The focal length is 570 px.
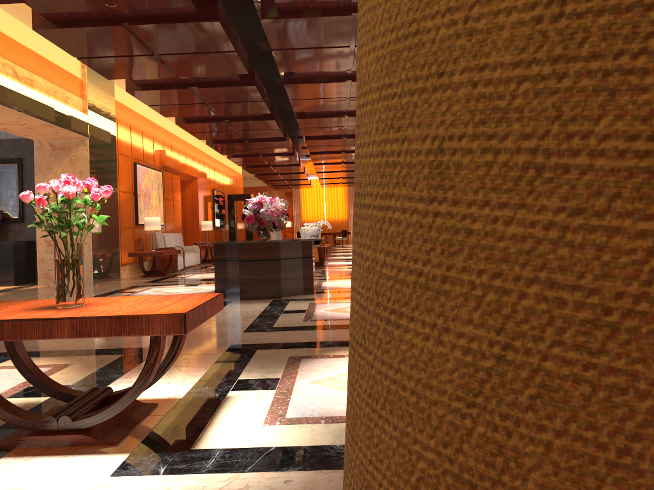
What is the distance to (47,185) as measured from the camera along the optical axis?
242 cm

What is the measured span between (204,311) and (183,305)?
10cm

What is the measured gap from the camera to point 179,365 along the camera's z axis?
144 inches

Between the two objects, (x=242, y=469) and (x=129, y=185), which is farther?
(x=129, y=185)

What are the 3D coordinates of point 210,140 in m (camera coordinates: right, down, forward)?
(-3.13, -2.21, 15.19)

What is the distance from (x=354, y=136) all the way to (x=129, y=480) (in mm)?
13635

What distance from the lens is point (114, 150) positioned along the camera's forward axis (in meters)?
11.7

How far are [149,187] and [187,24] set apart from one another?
801 centimetres

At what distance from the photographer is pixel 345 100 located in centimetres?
1066

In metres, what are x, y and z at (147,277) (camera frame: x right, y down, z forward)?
(-3.78, 1.16, 11.93)

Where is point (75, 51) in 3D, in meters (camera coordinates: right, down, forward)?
(-3.27, -2.21, 7.35)

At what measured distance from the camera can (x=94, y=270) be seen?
10.6 meters

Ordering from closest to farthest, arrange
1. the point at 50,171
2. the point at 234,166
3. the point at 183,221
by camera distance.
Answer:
1. the point at 50,171
2. the point at 183,221
3. the point at 234,166

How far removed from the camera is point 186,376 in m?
3.36

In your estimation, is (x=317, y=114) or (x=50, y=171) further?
(x=317, y=114)

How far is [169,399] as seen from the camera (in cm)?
288

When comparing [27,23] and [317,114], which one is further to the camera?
[317,114]

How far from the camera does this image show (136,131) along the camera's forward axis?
13286 millimetres

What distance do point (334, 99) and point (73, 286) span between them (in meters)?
8.60

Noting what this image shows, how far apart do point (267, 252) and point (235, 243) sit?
0.42 meters

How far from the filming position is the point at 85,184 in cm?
256

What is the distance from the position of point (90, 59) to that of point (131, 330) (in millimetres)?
6581

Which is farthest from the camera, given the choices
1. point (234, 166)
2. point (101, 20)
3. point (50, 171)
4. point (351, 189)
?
point (351, 189)
